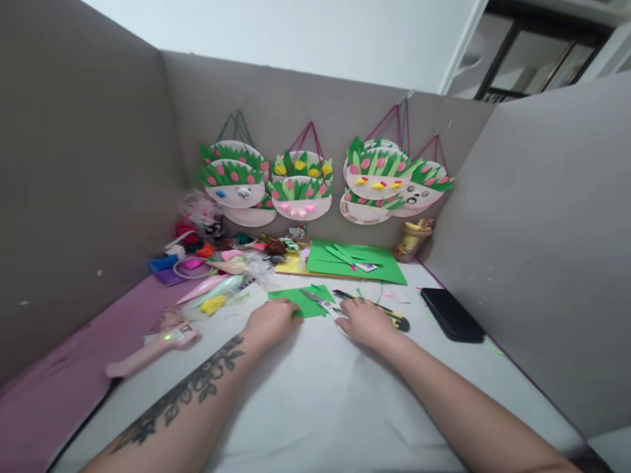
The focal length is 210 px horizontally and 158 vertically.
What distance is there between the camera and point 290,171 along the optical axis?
22.86 inches

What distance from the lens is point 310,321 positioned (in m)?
0.431

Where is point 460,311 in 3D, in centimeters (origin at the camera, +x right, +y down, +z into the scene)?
(35.5, 24.5, 48.8)

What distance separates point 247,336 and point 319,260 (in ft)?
1.123

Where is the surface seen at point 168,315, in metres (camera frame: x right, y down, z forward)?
(-0.267, 0.191, 0.390)

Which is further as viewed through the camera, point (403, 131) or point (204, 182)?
point (204, 182)

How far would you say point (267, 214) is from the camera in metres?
0.667

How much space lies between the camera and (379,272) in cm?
60.4

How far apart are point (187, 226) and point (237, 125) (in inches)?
14.74

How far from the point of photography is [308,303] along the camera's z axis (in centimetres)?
47.3

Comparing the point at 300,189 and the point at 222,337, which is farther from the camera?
the point at 300,189

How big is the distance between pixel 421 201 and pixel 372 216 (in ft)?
0.520

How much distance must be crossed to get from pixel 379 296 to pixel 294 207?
0.396 meters

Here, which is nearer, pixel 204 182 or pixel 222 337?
pixel 222 337

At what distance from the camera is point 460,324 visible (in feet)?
1.468

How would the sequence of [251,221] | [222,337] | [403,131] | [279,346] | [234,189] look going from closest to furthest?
[279,346] < [222,337] < [403,131] < [234,189] < [251,221]

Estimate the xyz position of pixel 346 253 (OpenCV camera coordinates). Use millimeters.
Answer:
(101, 73, 654)

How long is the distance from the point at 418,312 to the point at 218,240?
64.6cm

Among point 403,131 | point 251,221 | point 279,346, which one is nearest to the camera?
point 279,346

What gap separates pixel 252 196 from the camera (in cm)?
59.0

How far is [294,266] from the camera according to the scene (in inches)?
23.23

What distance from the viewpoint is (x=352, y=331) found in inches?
14.27

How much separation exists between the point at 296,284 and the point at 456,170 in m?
0.622
